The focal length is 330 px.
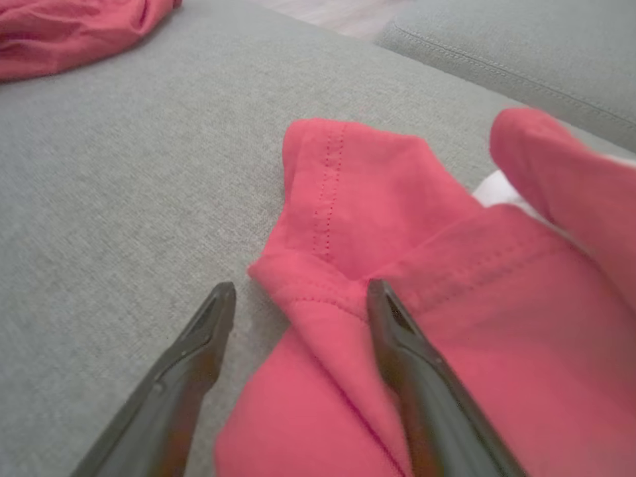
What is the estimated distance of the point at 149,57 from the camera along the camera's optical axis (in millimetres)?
222

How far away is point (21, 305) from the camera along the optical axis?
10.5 cm

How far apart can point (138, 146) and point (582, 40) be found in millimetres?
503

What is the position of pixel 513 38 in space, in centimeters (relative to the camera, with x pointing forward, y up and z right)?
(40.8, 23.5, 23.0)

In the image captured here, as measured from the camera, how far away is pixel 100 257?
11.8 centimetres

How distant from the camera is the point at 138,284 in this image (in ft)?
0.37

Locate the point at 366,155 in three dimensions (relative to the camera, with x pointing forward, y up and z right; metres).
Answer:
(0.124, 0.030, 0.018)

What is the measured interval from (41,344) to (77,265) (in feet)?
0.10

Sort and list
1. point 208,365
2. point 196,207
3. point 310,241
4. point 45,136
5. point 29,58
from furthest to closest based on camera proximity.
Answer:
point 29,58
point 45,136
point 196,207
point 310,241
point 208,365

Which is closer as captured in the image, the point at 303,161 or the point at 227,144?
the point at 303,161

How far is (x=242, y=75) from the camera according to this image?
0.703 ft

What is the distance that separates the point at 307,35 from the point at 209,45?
0.272 feet

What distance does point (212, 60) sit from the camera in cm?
22.6

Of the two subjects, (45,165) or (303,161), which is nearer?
(303,161)

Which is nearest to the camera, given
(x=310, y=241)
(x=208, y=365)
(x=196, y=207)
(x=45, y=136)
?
(x=208, y=365)

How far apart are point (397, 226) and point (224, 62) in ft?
0.61

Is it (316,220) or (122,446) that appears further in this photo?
(316,220)

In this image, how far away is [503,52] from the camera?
402 mm

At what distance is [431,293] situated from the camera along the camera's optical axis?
96mm

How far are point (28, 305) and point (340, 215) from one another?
0.11m

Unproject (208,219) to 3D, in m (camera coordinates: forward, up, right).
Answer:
(0.132, 0.008, -0.045)

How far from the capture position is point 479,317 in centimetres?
8.9

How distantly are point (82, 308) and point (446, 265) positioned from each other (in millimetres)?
120
